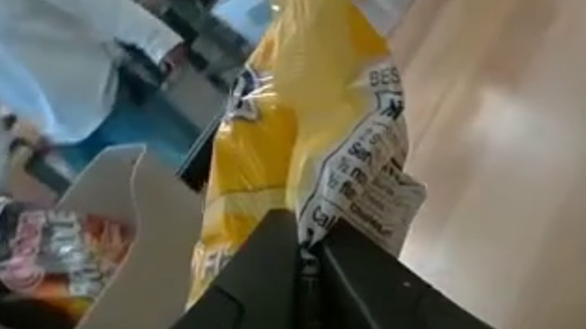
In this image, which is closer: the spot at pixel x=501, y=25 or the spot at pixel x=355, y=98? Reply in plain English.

The closer one is the spot at pixel x=355, y=98.

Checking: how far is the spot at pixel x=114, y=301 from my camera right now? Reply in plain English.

About 0.311 m from the camera.

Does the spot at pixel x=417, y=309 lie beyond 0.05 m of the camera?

yes

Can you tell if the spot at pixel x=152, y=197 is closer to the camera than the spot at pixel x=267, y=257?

no

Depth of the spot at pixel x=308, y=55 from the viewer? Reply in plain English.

Depth: 0.118 m.

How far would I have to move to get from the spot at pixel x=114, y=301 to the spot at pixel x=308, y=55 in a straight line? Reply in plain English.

I get 0.234 m.

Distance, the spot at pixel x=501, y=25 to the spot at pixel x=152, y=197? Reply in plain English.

approx 0.201 m

